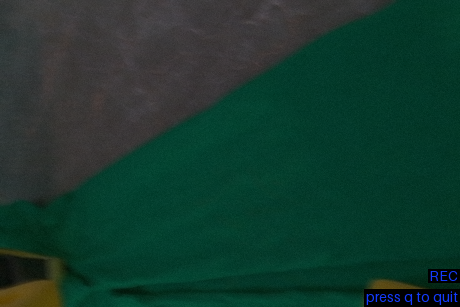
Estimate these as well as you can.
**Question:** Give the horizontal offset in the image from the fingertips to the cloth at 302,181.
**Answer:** Right 5.4 cm.

